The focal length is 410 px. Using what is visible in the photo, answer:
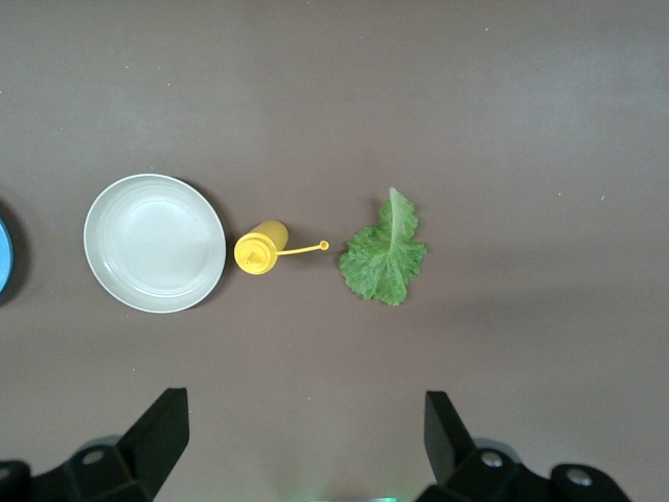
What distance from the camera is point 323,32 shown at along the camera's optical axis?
0.535 metres

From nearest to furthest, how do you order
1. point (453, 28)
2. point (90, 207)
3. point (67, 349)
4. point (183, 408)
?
point (183, 408) < point (453, 28) < point (90, 207) < point (67, 349)

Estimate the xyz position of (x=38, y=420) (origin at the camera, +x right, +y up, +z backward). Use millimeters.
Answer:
(-478, -269, -641)

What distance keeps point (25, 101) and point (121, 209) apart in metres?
0.188

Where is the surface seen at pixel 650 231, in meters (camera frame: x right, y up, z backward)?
(0.470, 0.032, -0.600)

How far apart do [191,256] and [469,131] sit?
435mm

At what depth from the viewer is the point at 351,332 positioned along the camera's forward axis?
622 mm

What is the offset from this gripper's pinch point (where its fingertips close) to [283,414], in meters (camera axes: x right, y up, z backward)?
(-0.075, -0.200, -0.484)

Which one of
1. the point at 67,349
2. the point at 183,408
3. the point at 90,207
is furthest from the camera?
the point at 67,349

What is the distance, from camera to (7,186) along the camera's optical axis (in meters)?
0.567

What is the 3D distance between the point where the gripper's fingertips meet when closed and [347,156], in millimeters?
450

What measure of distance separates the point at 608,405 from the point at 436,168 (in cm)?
48.6

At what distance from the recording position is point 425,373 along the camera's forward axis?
63.8 cm

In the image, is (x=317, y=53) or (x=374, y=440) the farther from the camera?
(x=374, y=440)

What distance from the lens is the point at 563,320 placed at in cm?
62.5

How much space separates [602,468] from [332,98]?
0.746 meters

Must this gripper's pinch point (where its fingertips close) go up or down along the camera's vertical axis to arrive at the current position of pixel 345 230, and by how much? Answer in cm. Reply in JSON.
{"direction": "up", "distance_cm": 9.2}

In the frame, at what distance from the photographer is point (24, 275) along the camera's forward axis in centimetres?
59.3

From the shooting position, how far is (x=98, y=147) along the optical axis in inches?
21.99

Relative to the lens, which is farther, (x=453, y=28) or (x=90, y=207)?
(x=90, y=207)

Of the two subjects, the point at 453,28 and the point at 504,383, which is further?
the point at 504,383

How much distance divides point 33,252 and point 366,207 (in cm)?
49.0

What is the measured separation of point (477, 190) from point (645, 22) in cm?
31.0

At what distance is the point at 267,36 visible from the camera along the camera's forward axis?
0.535 m

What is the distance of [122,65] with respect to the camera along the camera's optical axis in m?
0.538

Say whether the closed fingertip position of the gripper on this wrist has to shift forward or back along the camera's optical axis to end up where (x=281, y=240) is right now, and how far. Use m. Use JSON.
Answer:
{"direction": "forward", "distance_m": 0.359}

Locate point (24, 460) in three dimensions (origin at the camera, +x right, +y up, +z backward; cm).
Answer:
(-50.8, -33.8, -65.4)
